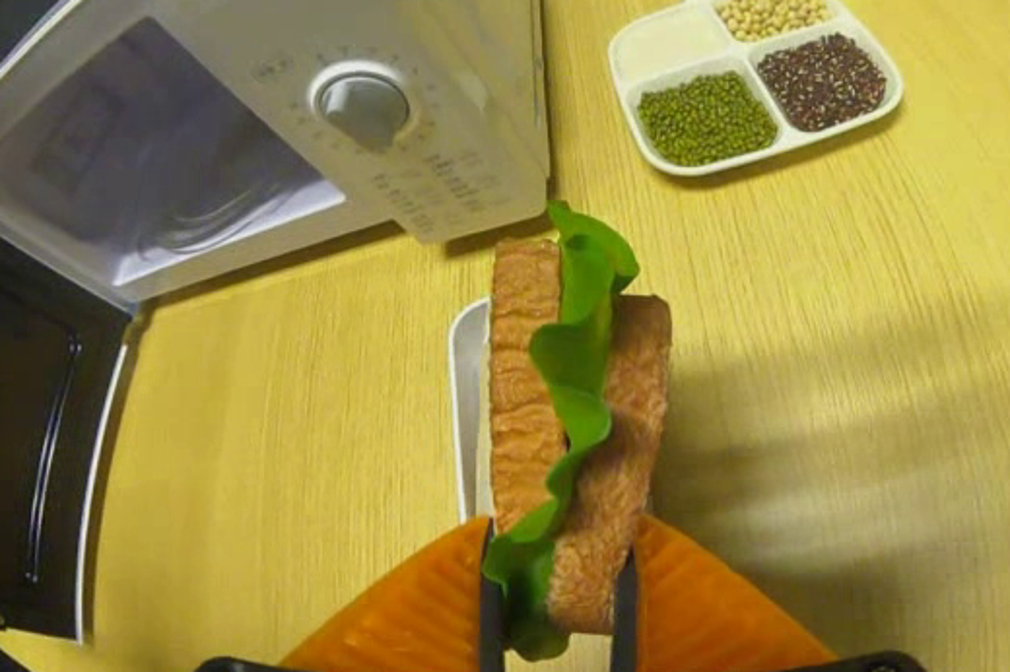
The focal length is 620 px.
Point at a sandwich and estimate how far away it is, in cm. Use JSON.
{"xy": [581, 336], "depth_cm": 12.3}
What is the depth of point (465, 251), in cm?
37.1
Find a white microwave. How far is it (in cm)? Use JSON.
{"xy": [261, 98], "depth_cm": 24.8}
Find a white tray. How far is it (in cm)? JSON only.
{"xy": [674, 45], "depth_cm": 36.9}
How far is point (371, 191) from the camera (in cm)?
31.4
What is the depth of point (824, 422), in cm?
23.5
